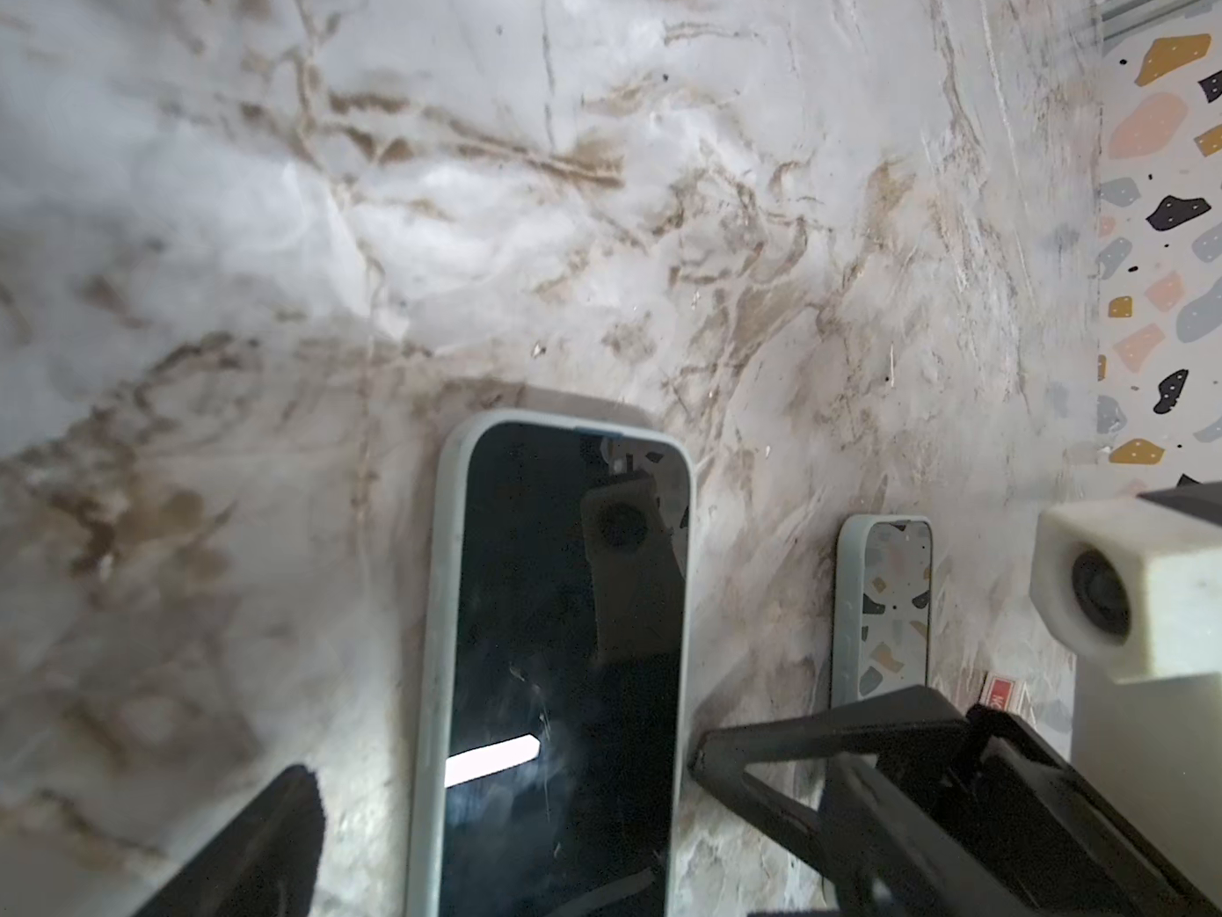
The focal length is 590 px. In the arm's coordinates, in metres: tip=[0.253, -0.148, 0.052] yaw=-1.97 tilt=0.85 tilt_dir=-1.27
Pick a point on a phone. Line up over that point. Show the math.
Phone: at (554, 660)
Going straight down, the gripper lands at: (457, 723)
Gap right in the picture ≈ 0.025 m
Gap up in the picture ≈ 0.007 m
Picture right, in the arm's axes = (cos(yaw), sin(yaw)) = (cos(-1.97), sin(-1.97)) = (-0.389, -0.921)
Picture up, in the arm's axes = (-sin(yaw), cos(yaw)) = (0.921, -0.389)
Move = gap right × picture right + gap up × picture up = 0.025 × (-0.389, -0.921) + 0.007 × (0.921, -0.389) = (-0.003, -0.026) m
Target = tip + move = (0.253, -0.148) + (-0.003, -0.026) = (0.250, -0.174) m
Length of the move = √((-0.003)² + (-0.026)²) = 0.026 m
Lined up before moving (within 0.02 m)? 0.026 ≥ 0.02, so no
